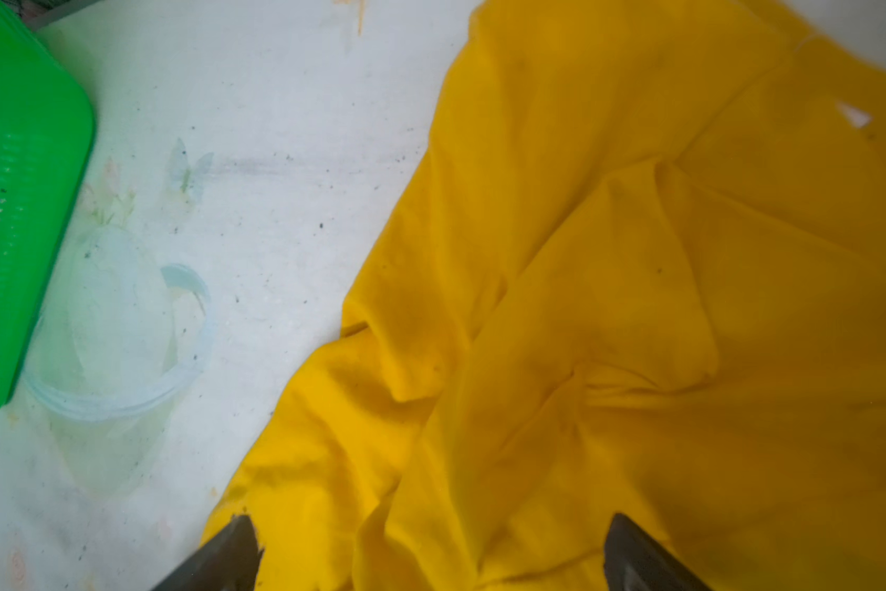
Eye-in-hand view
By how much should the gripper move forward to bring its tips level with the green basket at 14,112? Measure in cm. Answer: Approx. 20.6 centimeters.
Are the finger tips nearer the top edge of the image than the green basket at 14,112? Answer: No.
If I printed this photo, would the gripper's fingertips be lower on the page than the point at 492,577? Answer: No.
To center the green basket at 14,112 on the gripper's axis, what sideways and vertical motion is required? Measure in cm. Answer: 26.5 centimeters left, 10.5 centimeters up.
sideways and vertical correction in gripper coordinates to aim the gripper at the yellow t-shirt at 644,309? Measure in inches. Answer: 2.8 inches right, 1.7 inches up.
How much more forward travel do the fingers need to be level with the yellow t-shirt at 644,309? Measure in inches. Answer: Approx. 1.6 inches.
